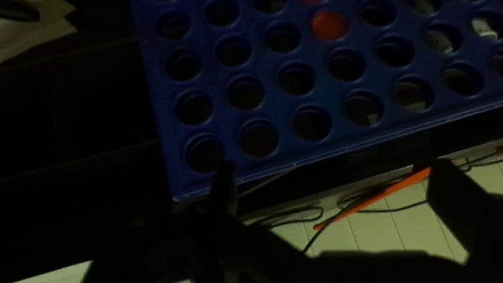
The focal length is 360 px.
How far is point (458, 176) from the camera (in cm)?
13.8
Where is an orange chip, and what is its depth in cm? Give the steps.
Position in the image: (330, 26)
Edge pixels: (312, 26), (347, 26)
Span in pixels = 347 - 312 = 35 px
Physical span: about 2.5 cm
Distance from the camera = focal length * physical span / span in pixels = 360 * 2.5 / 35 = 25.7 cm
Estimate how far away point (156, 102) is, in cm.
23.3
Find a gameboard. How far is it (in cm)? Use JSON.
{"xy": [315, 52], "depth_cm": 24.4}
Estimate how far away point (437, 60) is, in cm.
24.2
